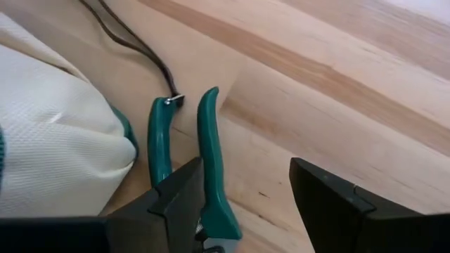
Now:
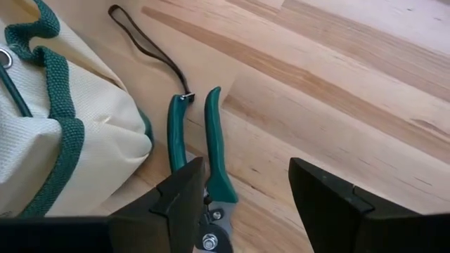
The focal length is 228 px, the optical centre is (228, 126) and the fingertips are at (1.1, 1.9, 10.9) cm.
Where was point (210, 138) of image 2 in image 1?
[205, 152]
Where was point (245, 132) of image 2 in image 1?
[249, 146]
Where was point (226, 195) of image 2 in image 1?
[226, 229]
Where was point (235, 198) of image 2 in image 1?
[237, 233]
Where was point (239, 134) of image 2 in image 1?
[242, 149]
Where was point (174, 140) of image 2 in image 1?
[158, 156]
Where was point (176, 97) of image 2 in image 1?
[159, 101]
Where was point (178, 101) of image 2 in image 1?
[162, 106]
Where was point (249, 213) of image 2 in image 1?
[256, 250]
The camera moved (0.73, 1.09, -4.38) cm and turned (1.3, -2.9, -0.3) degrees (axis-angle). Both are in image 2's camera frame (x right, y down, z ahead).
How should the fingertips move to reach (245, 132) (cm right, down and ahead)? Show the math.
Match in image 1: (249, 146)
Lens distortion: small
Without the rotation = (249, 146) rotated by (-1.3, 2.9, 0.3) degrees = (261, 152)
Shift in y = 152 - 132 = 20 px
Pixels from centre = 152 - 126 = 26 px
Depth = (focal length · move down - pixels from centre · move ahead) / shift = (228 · 1.09 - 26 · (-4.38)) / 20 = (248.52 - (-113.88)) / 20 = 362.4 / 20 = 18.1 cm
Right of the camera = (x - centre x) · depth / focal length = (245 - 228) · 18.1 / 228 = 1.3 cm
Down from the camera = (y - centre y) · depth / focal length = (132 - 126) · 18.1 / 228 = 0.5 cm
Offset = (right, down, depth) - fingertips = (1.3, 0.5, 18.1) - (1.1, 1.9, 10.9) = (0.2, -1.4, 7.2) cm
Between the fingers? no
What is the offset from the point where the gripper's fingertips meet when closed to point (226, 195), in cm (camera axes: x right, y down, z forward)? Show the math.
Match in image 1: (226, 229)
Lens distortion: small
Without the rotation = (226, 229) rotated by (-1.3, 2.9, 0.3) degrees = (237, 235)
Shift in y = 235 - 195 = 40 px
Pixels from centre = 235 - 126 = 109 px
Depth = (focal length · move down - pixels from centre · move ahead) / shift = (228 · 1.09 - 109 · (-4.38)) / 40 = (248.52 - (-477.42)) / 40 = 725.94 / 40 = 18.1 cm
Right of the camera = (x - centre x) · depth / focal length = (226 - 228) · 18.1 / 228 = -0.2 cm
Down from the camera = (y - centre y) · depth / focal length = (195 - 126) · 18.1 / 228 = 5.5 cm
Offset = (right, down, depth) - fingertips = (-0.2, 5.5, 18.1) - (1.1, 1.9, 10.9) = (-1.3, 3.6, 7.2) cm
Between the fingers? no
